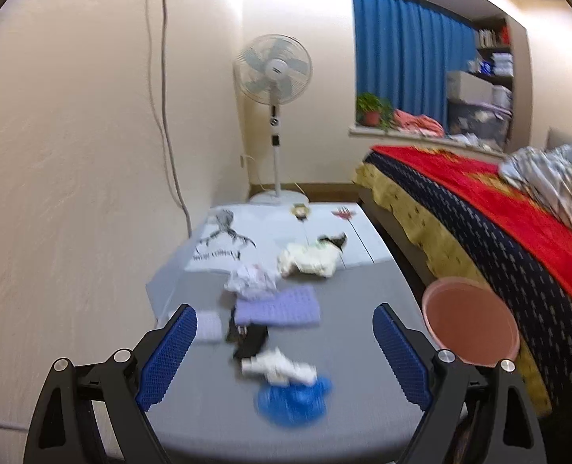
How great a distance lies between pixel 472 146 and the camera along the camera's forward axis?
1662 millimetres

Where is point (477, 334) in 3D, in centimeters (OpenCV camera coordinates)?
(46.7, 24.5, 42.1)

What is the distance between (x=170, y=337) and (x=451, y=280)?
0.572 meters

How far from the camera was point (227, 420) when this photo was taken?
23.6 centimetres

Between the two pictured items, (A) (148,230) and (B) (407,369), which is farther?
(A) (148,230)

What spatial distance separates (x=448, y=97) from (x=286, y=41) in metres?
2.027

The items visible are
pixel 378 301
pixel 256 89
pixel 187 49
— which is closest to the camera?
pixel 378 301

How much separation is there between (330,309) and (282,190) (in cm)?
141.0

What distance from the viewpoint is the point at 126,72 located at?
256mm

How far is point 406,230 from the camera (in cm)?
85.2

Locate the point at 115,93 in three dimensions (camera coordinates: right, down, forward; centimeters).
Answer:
(-24.3, -20.1, 24.4)

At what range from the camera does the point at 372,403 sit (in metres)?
0.250

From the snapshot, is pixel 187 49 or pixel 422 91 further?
pixel 422 91

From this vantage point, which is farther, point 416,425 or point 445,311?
point 445,311

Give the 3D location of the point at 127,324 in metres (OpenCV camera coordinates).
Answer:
(-0.230, 0.133, 0.282)

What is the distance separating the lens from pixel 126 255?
30.3 cm

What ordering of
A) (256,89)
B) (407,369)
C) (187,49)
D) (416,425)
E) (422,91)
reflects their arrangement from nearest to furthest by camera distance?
1. (407,369)
2. (416,425)
3. (187,49)
4. (256,89)
5. (422,91)

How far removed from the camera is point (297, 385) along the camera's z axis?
266 millimetres

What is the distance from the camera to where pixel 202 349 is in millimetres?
336

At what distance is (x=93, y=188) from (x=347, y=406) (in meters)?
0.426

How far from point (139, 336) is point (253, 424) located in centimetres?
21.7

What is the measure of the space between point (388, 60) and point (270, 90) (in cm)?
158.0

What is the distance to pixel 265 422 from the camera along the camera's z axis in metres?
0.236
